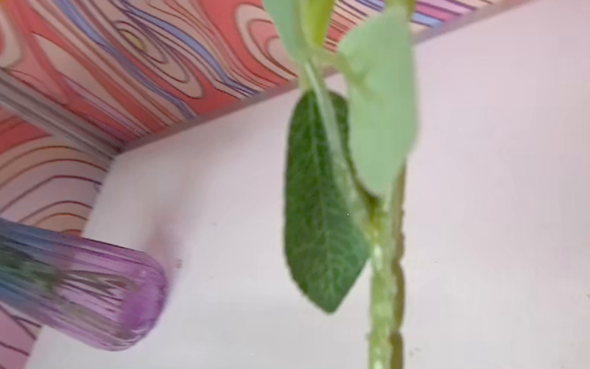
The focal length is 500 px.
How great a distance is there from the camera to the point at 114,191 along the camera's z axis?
2.827 ft

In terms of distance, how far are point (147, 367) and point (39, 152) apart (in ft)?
1.546

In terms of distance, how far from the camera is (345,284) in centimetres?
9.7

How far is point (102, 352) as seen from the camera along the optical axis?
2.161ft

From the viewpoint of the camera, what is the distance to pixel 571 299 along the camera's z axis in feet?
0.964

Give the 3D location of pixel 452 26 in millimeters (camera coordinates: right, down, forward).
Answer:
(172, -161, 508)

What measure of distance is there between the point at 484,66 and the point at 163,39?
1.436 ft

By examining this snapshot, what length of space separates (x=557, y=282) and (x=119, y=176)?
0.729 metres

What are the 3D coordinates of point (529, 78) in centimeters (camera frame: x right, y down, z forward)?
(20.2, -8.5, 39.1)

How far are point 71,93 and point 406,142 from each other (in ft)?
2.871

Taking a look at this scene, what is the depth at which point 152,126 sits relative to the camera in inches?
34.80

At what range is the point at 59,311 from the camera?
1.835 ft

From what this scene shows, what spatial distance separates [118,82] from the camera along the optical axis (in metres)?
0.803

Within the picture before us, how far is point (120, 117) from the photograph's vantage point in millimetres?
887

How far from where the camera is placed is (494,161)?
0.381 m

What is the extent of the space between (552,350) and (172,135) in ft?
2.123

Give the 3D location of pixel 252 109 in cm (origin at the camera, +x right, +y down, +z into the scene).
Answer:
(-5.1, -9.5, 68.5)
